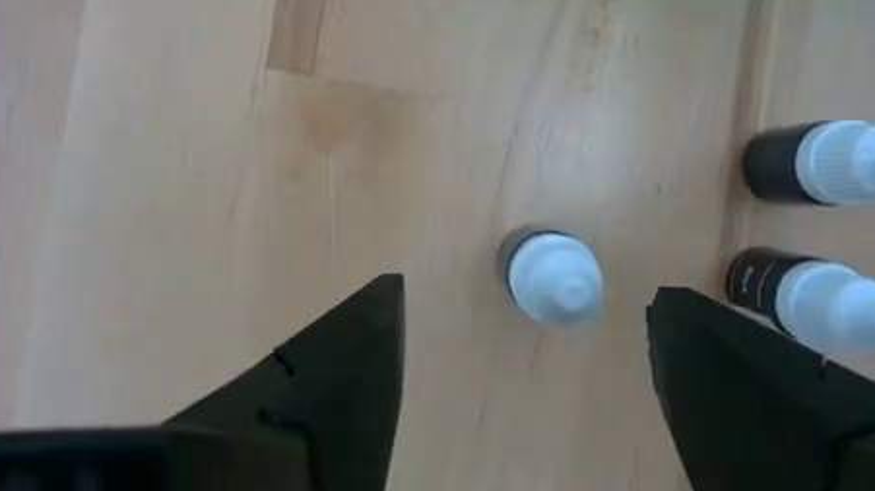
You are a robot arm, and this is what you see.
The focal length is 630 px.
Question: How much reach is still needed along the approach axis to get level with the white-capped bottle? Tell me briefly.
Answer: About 0.3 inches.

